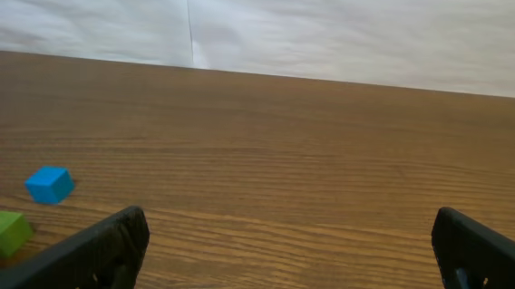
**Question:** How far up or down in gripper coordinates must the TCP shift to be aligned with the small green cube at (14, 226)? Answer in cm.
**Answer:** You'd move 12.2 centimetres down.

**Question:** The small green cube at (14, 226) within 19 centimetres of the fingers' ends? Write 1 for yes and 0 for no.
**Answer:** 0

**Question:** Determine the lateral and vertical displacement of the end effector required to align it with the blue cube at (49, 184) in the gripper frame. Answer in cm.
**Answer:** Shift 24.4 centimetres to the left and 11.5 centimetres down.

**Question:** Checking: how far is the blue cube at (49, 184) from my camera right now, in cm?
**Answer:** Estimated at 29.6 centimetres.

